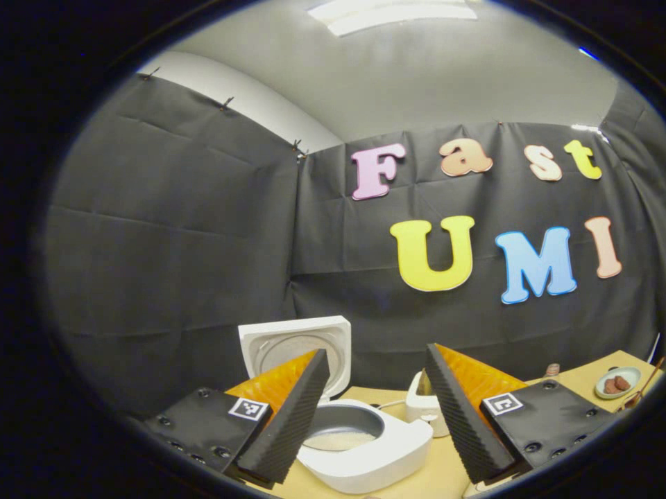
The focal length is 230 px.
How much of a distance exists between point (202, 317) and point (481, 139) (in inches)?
60.84

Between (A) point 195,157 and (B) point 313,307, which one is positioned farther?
(B) point 313,307

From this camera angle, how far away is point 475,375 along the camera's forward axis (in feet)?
0.27

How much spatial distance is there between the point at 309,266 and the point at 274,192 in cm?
49.8

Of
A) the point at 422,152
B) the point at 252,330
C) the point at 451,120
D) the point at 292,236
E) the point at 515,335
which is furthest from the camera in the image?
the point at 451,120

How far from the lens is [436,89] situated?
1.62 meters

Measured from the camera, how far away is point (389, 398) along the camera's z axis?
64.9 centimetres

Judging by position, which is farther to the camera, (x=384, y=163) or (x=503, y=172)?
(x=384, y=163)

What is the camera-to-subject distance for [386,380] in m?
0.79

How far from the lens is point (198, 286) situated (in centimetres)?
73.3

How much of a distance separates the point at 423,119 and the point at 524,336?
2864mm

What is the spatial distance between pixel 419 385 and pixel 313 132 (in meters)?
3.14

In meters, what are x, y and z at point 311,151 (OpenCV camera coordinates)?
(-0.181, -0.813, 1.483)

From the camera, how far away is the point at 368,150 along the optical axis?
3.741 ft

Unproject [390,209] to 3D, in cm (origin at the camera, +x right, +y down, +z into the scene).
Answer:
(25.9, -20.7, 96.4)

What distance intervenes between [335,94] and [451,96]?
136.8 centimetres

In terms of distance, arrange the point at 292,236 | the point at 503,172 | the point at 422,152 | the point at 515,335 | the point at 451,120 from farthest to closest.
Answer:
the point at 451,120
the point at 292,236
the point at 422,152
the point at 503,172
the point at 515,335

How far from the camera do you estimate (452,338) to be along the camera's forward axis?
2.284ft

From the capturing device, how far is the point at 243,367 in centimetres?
78.1

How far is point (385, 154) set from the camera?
1.08 metres

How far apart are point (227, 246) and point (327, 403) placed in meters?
0.76

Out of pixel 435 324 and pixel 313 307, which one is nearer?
pixel 435 324

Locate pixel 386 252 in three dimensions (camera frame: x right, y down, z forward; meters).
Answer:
(0.227, 0.015, 0.917)
